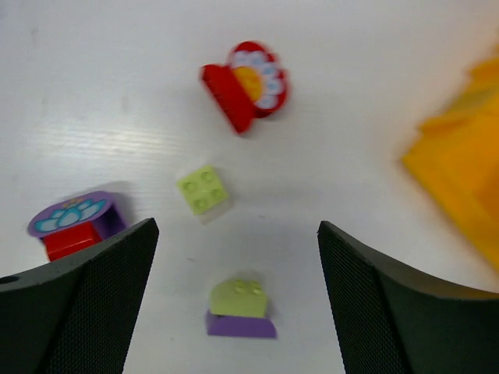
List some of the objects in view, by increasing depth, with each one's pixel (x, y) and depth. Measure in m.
1. green toy block: [203, 189], 0.245 m
2. red flower toy block: [252, 84], 0.258 m
3. green toy block: [233, 298], 0.264 m
4. green and purple block: [238, 308], 0.264 m
5. orange container: [455, 157], 0.339 m

